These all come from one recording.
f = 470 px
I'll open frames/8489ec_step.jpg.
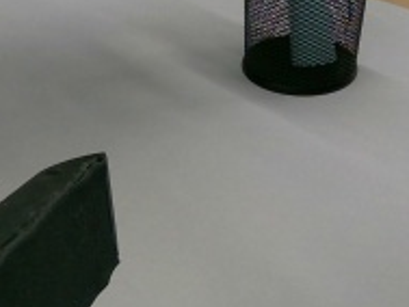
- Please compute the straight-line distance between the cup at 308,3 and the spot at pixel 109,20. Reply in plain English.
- It's about 0.206 m.
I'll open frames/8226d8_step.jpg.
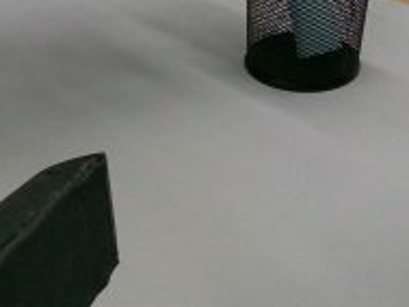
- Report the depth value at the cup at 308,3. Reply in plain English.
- Around 0.267 m.
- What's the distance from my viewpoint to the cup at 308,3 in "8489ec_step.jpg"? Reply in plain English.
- About 0.267 m.
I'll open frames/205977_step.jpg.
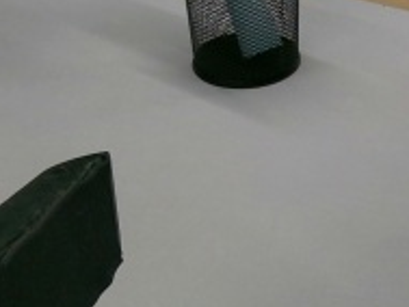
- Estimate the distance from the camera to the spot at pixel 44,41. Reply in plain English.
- The spot at pixel 44,41 sits about 0.429 m away.
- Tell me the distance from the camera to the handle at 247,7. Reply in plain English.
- 0.296 m, roughly.
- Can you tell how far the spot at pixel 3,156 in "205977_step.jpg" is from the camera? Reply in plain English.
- Somewhere near 0.300 m.
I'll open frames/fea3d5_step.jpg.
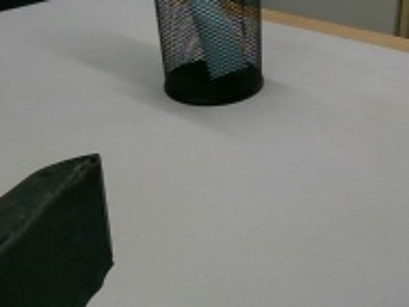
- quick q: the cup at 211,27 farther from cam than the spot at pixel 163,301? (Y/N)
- Y
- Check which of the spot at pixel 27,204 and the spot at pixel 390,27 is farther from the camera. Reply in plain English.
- That's the spot at pixel 390,27.
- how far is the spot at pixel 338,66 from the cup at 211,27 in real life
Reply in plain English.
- Best guess: 0.144 m.
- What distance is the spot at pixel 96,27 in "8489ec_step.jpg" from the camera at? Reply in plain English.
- It's about 0.406 m away.
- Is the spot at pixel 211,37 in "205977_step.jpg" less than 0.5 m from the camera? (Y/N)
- Y
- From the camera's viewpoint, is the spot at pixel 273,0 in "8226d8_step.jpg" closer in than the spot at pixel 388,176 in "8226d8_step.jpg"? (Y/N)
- N
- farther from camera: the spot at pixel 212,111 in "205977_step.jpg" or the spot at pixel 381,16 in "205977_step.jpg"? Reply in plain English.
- The farther one is the spot at pixel 381,16 in "205977_step.jpg".
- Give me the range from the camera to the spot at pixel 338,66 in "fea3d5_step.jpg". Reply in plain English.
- 0.416 m, roughly.
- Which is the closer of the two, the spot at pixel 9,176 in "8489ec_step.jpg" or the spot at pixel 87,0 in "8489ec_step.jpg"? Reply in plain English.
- Looks like the spot at pixel 9,176 in "8489ec_step.jpg".
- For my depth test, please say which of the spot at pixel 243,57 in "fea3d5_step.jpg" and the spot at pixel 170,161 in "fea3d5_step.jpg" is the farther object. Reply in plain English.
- the spot at pixel 243,57 in "fea3d5_step.jpg"
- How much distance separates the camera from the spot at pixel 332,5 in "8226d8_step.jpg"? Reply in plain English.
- Depth: 0.268 m.
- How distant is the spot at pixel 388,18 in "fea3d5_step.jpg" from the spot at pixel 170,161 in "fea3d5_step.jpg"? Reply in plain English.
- Around 1.370 m.
